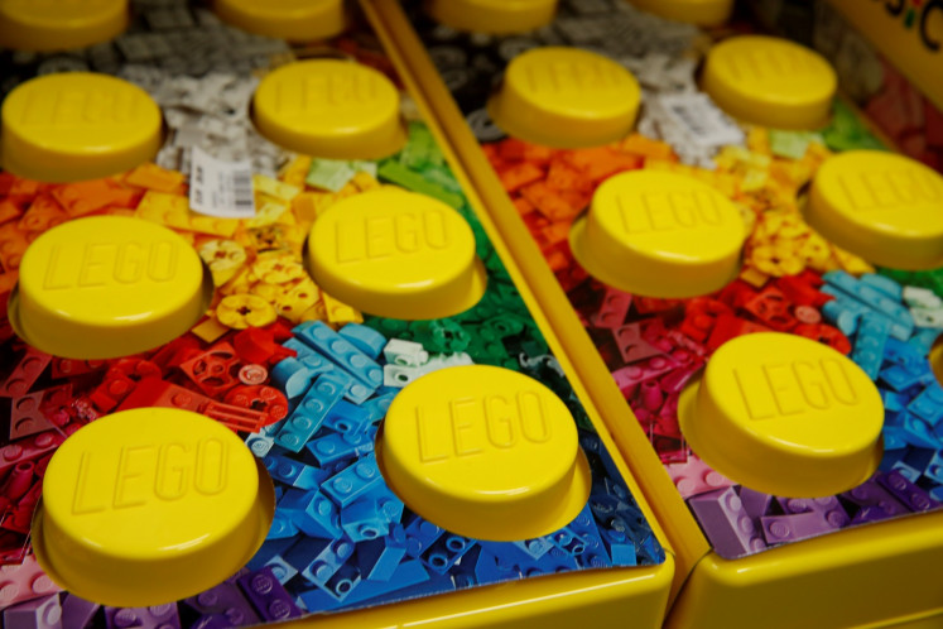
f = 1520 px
> The white label at [221, 187] is how far from the camera? Roughly is fine. Don't use digits.
Fifty-one centimetres
> Next: depth of the surface at [263, 137] minus depth of the surface at [489, 508]. Roughly is fine. Don't use digits.
Thirteen centimetres
> Which one's further back, the surface at [373, 23] or the circular yellow cap at [149, 507]?
The surface at [373, 23]
